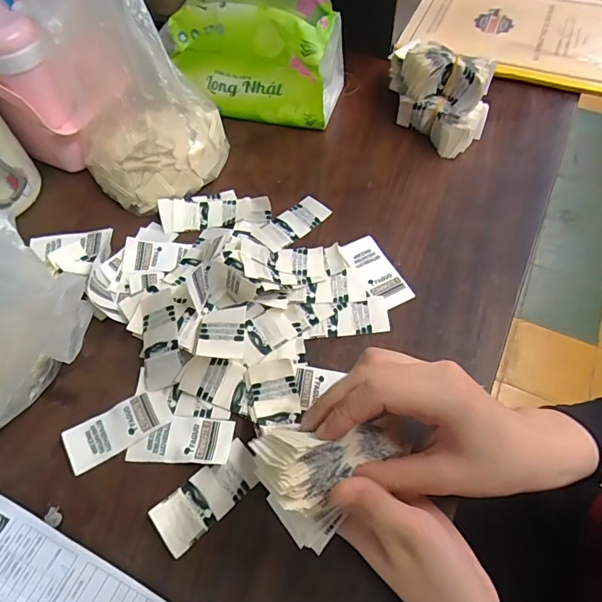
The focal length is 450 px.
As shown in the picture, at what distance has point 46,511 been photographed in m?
0.309

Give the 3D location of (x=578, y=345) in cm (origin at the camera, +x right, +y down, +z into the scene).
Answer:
(70.2, 11.2, 114.4)

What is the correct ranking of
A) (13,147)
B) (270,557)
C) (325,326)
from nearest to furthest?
(270,557) → (325,326) → (13,147)

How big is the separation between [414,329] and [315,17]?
0.350m

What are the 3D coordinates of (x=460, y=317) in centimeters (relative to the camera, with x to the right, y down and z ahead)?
(13.5, 1.4, 38.0)

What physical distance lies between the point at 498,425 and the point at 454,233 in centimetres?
22.4

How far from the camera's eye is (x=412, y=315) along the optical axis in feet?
1.250

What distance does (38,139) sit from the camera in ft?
1.465

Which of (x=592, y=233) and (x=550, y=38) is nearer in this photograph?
(x=550, y=38)

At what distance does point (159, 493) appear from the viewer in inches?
12.37

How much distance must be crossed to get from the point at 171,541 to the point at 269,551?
0.065 meters

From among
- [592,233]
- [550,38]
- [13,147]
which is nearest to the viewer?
[13,147]

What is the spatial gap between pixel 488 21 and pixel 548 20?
0.246ft

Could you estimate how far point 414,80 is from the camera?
45.8cm

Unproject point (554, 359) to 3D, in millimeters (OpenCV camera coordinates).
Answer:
(636, 147, 1132)

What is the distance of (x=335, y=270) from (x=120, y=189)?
0.226 metres

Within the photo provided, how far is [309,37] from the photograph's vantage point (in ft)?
1.438

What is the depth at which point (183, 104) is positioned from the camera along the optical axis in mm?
416

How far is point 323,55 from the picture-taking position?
44.4 cm

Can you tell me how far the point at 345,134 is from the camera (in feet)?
1.646

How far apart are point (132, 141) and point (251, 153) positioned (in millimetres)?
128
